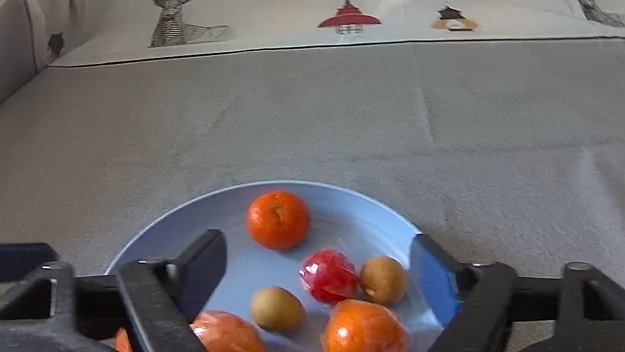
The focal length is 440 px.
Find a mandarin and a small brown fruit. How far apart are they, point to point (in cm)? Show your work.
Mandarin: pixel (278, 220), depth ≈ 25.9 cm
Small brown fruit: pixel (277, 308), depth ≈ 20.9 cm
Offset across the image ≈ 3.7 cm
Depth offset = 25.9 − 20.9 = 5.0 cm
Total distance = √(offset across the image² + depth offset²) = √(3.7² + 5.0²) = 6.2 cm
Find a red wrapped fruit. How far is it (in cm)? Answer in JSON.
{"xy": [329, 276], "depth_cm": 22.3}
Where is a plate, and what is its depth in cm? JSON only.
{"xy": [370, 206], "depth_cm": 26.7}
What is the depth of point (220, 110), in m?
0.423
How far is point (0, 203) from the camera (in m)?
0.323
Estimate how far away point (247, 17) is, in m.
0.589
